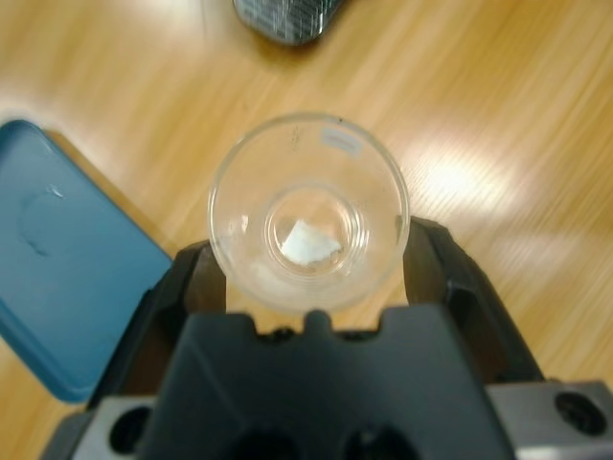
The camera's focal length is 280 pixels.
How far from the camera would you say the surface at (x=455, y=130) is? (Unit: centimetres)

22.8 cm

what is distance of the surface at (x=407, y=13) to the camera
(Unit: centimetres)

22.7 cm

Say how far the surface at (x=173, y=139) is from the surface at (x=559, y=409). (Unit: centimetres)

28.7 cm

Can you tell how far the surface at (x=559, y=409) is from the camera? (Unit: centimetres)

4.6 cm

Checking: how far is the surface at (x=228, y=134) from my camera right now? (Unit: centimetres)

24.4 cm

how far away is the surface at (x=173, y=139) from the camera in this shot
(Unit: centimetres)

24.8 cm

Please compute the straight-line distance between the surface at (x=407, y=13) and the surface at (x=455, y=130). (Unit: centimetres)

10.2 cm

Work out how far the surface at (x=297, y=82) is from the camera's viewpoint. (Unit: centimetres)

23.7 cm

